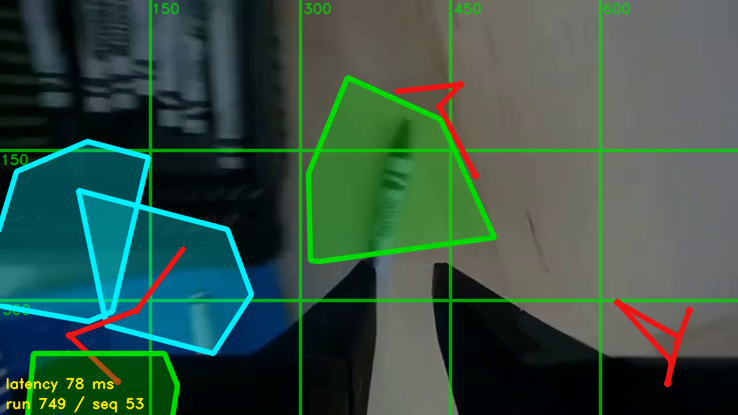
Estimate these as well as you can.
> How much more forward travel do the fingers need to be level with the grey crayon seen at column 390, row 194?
3.4 cm
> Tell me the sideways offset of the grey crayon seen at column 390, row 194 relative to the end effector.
left: 0.3 cm
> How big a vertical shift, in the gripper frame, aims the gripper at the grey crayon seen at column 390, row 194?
up: 1.3 cm
